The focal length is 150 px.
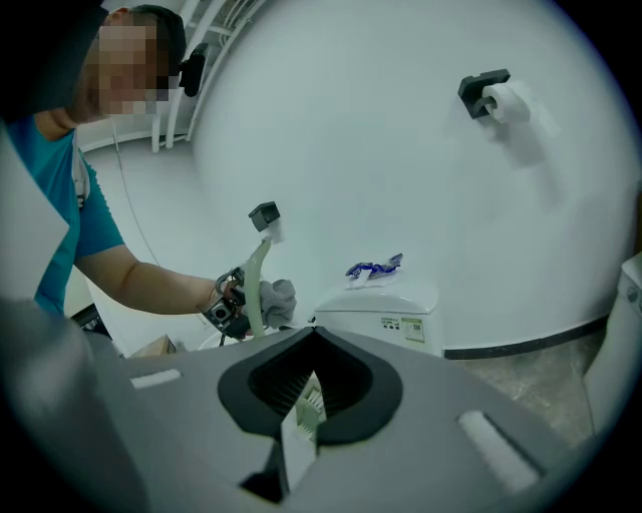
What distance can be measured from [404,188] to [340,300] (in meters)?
0.435

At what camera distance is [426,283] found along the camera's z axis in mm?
345

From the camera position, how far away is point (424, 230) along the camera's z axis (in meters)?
0.476

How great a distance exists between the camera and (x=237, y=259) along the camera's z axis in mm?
1453

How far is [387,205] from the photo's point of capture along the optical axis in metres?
0.523

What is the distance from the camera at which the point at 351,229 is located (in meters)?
0.643

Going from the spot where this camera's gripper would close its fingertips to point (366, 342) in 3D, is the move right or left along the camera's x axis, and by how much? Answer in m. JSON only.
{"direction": "right", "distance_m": 0.036}

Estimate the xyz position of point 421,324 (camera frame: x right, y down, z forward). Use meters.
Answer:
(0.227, 0.157, 0.282)

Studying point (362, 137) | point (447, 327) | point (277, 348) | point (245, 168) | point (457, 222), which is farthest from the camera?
point (245, 168)

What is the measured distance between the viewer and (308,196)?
2.317 feet

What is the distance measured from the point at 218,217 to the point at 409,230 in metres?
1.693

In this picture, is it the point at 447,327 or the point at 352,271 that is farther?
the point at 447,327

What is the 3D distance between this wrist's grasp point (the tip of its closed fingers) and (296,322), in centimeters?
124.0

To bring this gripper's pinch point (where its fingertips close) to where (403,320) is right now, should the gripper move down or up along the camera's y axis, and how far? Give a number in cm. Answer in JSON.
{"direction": "down", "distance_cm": 10.5}

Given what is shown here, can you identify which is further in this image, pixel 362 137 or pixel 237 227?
pixel 237 227

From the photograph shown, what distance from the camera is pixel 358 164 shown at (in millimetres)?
523

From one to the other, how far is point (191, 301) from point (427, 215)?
0.713 meters

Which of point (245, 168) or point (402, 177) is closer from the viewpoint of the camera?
point (402, 177)

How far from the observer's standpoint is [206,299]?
272 mm

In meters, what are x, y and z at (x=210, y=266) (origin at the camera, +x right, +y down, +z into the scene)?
(-1.207, 0.135, 1.454)

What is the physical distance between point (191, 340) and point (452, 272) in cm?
212.6

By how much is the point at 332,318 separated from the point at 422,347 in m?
0.269

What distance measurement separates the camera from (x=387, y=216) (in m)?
0.537

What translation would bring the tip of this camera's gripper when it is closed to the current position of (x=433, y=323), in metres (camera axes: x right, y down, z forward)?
(0.262, 0.102, 0.168)

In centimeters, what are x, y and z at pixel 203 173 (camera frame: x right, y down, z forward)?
(-129.4, -88.9, 131.9)

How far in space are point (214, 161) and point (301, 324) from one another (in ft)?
5.433

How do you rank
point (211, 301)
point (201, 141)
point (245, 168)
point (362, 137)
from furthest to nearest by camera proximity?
point (201, 141) → point (245, 168) → point (362, 137) → point (211, 301)
